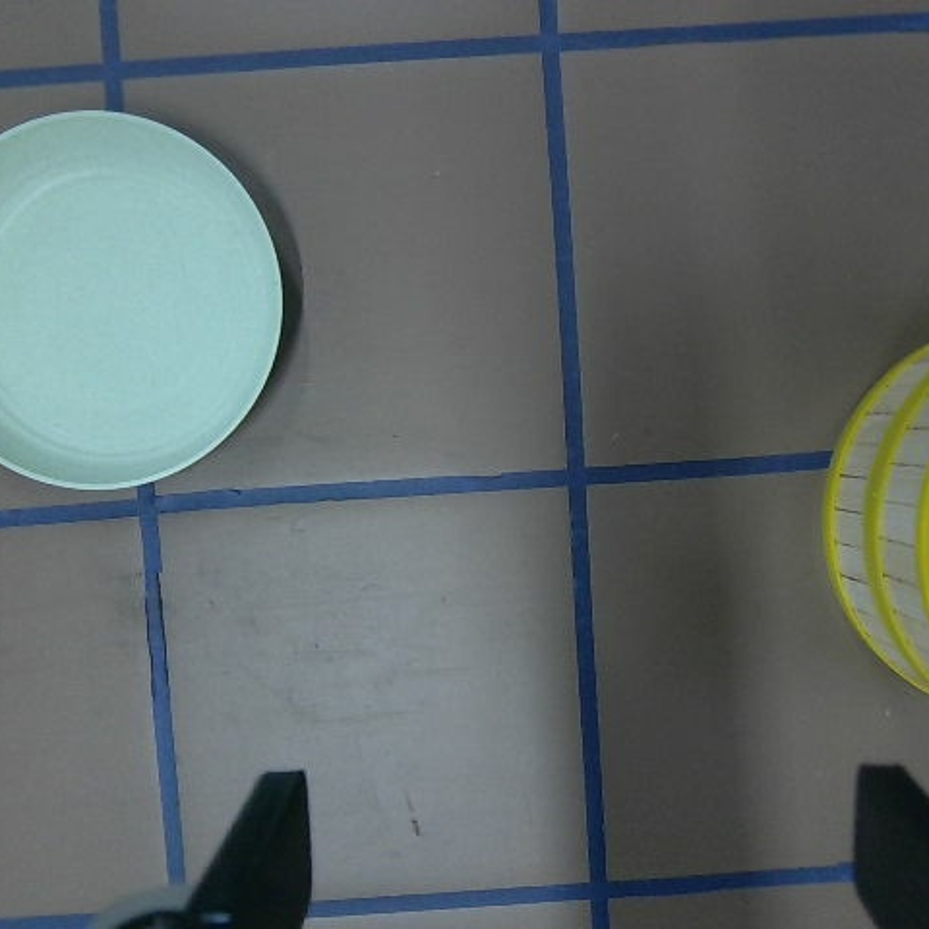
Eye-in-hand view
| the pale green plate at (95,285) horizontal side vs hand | left |
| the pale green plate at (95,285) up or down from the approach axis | up |
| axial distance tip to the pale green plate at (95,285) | 35 cm |
